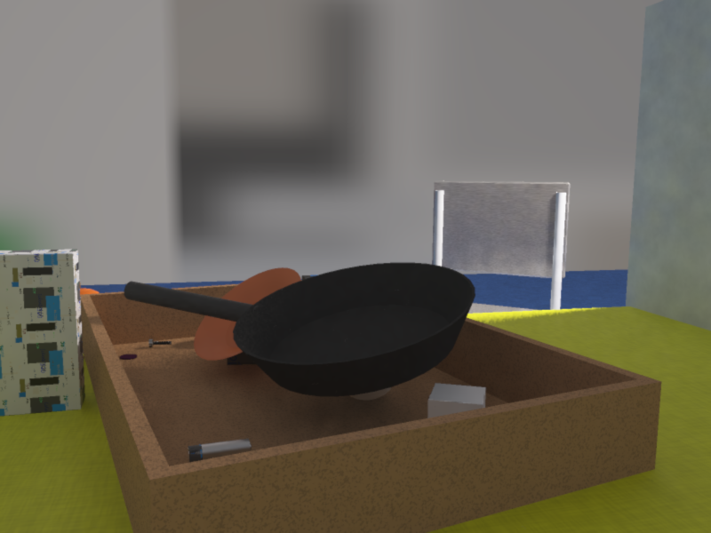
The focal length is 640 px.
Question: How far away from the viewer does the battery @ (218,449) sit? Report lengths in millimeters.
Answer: 528mm

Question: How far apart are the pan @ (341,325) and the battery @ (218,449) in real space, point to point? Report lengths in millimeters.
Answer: 213mm

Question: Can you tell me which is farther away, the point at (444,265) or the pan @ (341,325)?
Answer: the point at (444,265)

